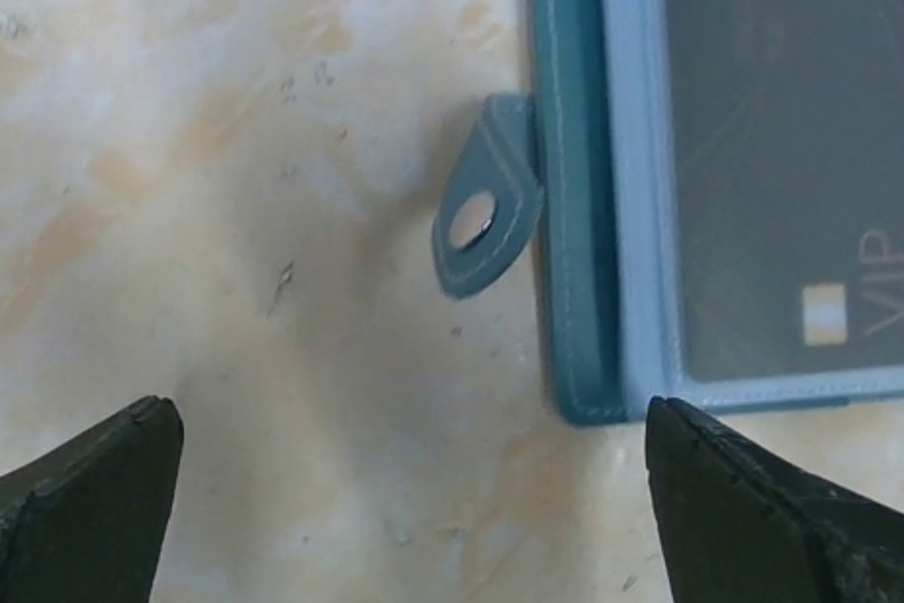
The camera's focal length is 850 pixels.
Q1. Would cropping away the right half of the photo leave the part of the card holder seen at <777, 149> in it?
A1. no

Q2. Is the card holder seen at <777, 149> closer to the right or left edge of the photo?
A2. right

